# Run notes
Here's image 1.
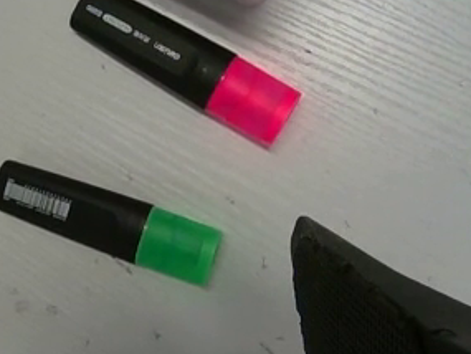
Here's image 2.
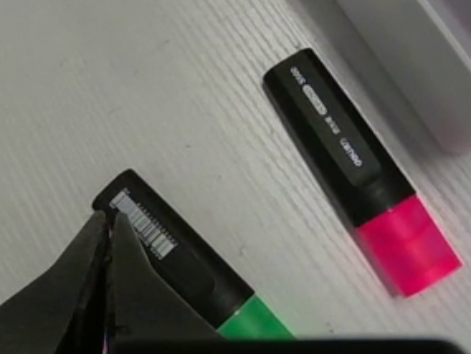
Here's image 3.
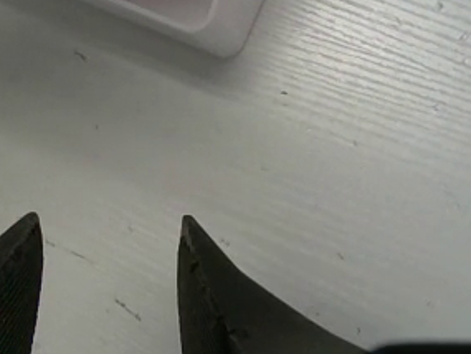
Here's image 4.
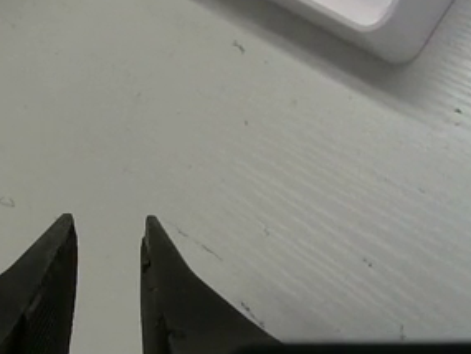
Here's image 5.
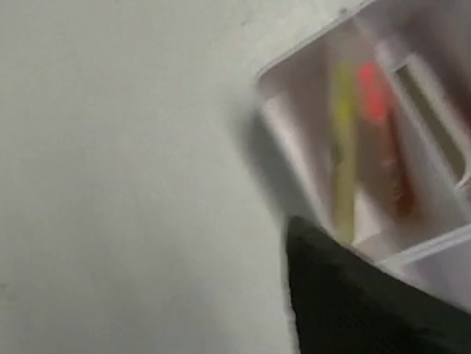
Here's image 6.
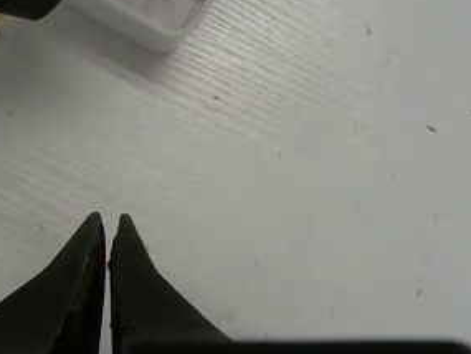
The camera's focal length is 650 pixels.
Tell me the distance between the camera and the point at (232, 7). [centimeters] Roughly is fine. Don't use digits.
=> Twenty-nine centimetres.
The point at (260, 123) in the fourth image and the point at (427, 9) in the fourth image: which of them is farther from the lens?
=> The point at (260, 123) in the fourth image.
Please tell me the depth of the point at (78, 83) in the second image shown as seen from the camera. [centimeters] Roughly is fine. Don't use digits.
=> Twenty-eight centimetres.
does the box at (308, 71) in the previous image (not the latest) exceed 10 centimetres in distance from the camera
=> Yes.
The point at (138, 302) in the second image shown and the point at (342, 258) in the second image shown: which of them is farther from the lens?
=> The point at (342, 258) in the second image shown.
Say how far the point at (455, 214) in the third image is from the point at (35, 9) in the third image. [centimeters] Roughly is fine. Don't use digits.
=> Twenty-two centimetres.
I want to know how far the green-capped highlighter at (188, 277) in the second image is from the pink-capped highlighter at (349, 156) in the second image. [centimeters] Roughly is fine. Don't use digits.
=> Eight centimetres.
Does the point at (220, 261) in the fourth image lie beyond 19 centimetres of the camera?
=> Yes.
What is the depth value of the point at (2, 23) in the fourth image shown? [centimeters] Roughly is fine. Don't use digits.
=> Thirty-seven centimetres.
